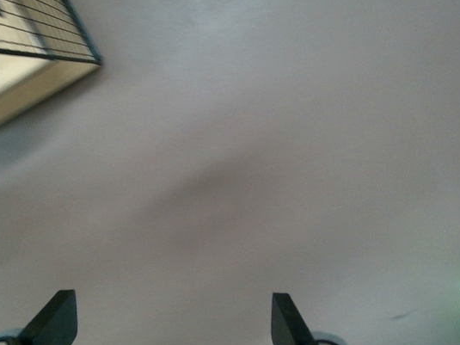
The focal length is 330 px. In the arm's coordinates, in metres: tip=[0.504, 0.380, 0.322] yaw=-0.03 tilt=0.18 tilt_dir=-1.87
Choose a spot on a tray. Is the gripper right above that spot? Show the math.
Tray: pixel (17, 82)
Spot straight below the gripper: (200, 155)
Error right in the image ~ -0.160 m
Error up in the image ~ 0.103 m
Image right, in the arm's axes = (cos(yaw), sin(yaw)) = (cos(-0.03), sin(-0.03)) = (1.000, -0.030)
Image up, in the arm's axes = (-sin(yaw), cos(yaw)) = (0.030, 1.000)
Move = error right * image right + error up * image up = -0.160 * (1.000, -0.030) + 0.103 * (0.030, 1.000) = (-0.157, 0.108) m
New position = tip + move = (0.504, 0.380) + (-0.157, 0.108) = (0.347, 0.488) m
Distance to move = sqrt((-0.157)**2 + 0.108**2) = 0.191 m
Lined up (within 0.02 m)? 0.191 >= 0.02, so no
